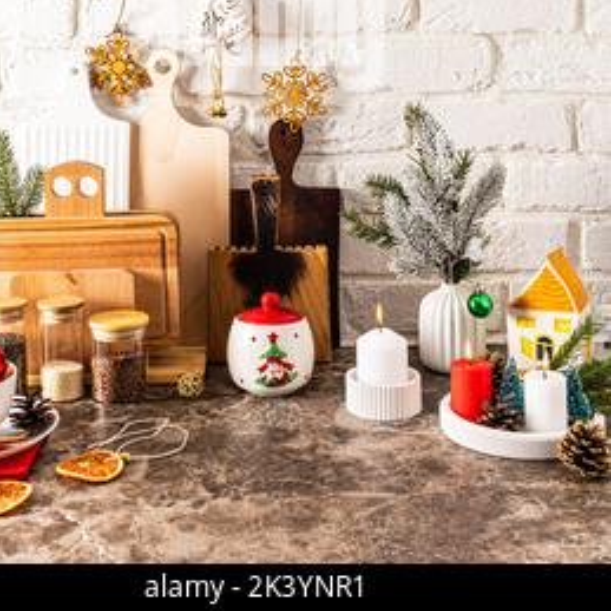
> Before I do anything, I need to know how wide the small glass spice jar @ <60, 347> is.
0.05 metres
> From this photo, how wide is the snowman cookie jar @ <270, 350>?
0.10 metres
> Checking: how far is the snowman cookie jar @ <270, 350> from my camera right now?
2.15 metres
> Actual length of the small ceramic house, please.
0.13 metres
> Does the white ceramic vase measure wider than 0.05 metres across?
yes
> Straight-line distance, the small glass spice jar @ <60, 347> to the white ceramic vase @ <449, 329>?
0.46 metres
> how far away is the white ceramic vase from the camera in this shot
2.22 metres
